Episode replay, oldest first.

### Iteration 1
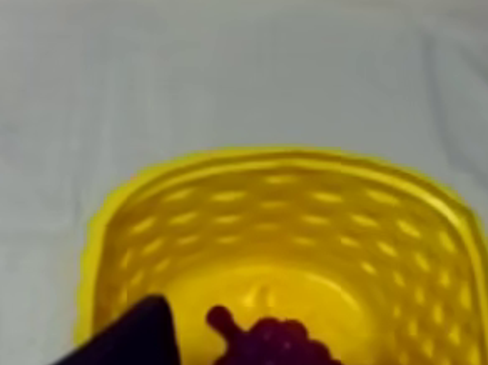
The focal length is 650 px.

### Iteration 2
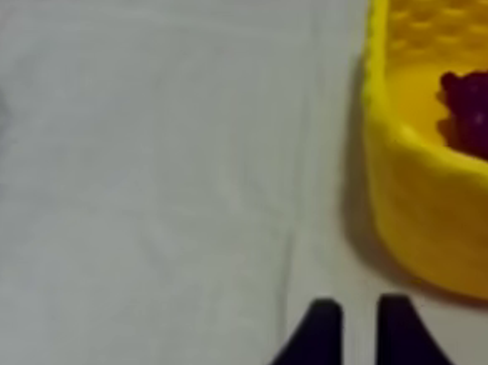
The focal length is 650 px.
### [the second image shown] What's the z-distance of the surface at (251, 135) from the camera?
15.6in

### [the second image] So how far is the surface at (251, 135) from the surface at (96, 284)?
5.3in

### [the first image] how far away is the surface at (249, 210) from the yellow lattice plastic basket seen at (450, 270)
4.0in

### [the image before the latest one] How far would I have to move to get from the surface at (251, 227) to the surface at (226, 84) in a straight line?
5.0in

